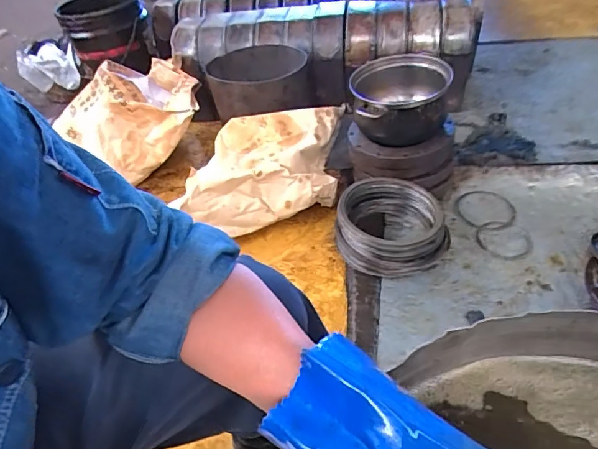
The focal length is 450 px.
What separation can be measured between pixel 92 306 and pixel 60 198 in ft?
0.26

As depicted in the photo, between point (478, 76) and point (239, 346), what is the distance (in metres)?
1.61

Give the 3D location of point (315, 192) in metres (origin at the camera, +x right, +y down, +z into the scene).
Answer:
(0.038, -0.074, 1.036)

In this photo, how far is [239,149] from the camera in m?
1.04

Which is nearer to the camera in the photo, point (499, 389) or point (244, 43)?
point (499, 389)

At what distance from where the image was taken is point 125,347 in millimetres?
343

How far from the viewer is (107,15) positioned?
1552 mm

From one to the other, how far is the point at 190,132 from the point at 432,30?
0.82 m

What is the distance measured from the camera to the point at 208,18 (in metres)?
1.65

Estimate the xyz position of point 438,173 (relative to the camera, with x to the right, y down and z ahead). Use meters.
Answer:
(0.311, -0.113, 1.003)

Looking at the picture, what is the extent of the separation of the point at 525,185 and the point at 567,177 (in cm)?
9.5

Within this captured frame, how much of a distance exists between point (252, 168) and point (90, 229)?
752 mm

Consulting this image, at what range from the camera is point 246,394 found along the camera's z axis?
321mm

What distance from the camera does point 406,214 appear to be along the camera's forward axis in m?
1.00

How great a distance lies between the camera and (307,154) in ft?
3.54

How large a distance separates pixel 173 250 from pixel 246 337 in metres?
0.08

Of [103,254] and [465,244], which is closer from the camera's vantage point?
[103,254]

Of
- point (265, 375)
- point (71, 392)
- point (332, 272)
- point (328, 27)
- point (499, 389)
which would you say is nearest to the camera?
point (265, 375)

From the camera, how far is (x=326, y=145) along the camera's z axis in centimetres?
114.8

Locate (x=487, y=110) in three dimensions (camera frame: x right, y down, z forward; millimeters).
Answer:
(580, -351, 1381)

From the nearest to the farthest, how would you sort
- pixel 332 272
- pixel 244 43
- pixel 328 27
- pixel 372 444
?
pixel 372 444, pixel 332 272, pixel 328 27, pixel 244 43

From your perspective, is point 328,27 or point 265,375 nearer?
point 265,375

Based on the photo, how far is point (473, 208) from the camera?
106.2 cm
